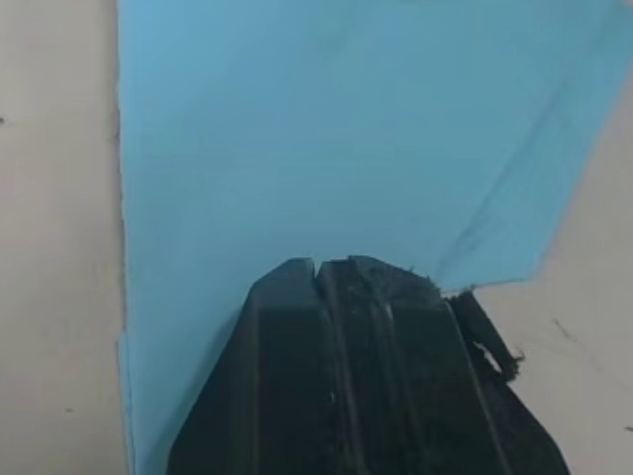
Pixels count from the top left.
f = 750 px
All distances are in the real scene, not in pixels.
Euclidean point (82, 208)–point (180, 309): 0.8 in
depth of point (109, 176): 4.1 in
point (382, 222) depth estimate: 4.2 in
